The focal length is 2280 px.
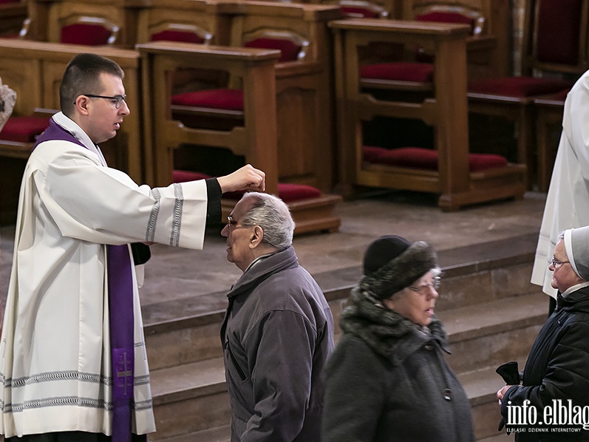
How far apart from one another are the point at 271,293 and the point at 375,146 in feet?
33.5

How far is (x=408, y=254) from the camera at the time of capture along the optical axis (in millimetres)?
5242

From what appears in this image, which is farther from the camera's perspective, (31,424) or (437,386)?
(31,424)

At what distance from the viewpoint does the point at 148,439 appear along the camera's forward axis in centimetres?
912

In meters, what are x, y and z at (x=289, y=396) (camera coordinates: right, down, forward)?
(-0.01, 0.45, 5.83)

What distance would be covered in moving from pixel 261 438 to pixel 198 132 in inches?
293

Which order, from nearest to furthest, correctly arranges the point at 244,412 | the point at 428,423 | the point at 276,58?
the point at 428,423 → the point at 244,412 → the point at 276,58

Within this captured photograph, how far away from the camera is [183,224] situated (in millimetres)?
6725

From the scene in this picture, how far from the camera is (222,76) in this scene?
14.8 m

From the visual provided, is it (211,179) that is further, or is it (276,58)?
(276,58)

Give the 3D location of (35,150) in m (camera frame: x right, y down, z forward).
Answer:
(-0.78, -0.21, 6.86)

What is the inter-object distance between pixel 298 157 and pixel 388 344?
30.4 feet

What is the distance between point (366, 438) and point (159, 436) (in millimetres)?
4203

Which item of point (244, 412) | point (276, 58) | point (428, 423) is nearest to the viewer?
point (428, 423)

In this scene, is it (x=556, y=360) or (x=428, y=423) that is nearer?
(x=428, y=423)

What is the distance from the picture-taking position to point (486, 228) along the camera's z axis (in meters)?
13.4

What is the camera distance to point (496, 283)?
462 inches

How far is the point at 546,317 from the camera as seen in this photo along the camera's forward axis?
11018mm

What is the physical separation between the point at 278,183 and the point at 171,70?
108cm

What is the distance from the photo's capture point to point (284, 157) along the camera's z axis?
46.5 feet

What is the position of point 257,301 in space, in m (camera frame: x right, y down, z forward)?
(-0.10, 0.21, 6.05)

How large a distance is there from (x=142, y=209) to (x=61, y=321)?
43 cm

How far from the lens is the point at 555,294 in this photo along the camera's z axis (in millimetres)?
8876
